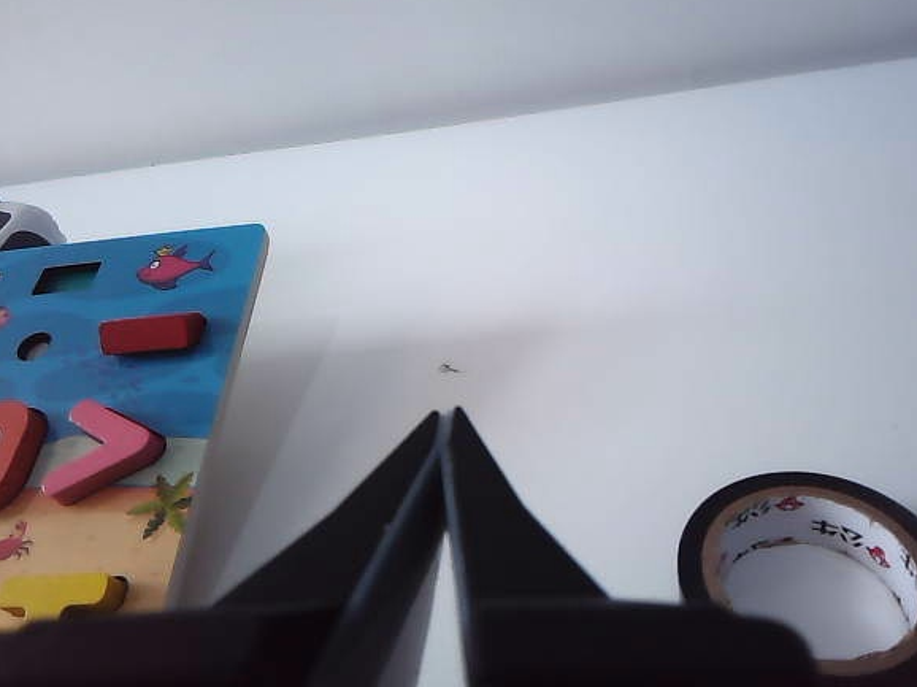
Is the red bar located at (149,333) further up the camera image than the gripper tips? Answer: Yes.
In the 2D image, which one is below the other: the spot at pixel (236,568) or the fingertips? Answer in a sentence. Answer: The spot at pixel (236,568) appears below the fingertips in the 2D image.
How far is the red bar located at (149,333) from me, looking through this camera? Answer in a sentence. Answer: From where the picture was taken, the red bar located at (149,333) is about 9.7 inches away.
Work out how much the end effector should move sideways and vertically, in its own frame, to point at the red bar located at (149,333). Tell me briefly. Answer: Move the gripper 4.2 inches left and 1.3 inches down.
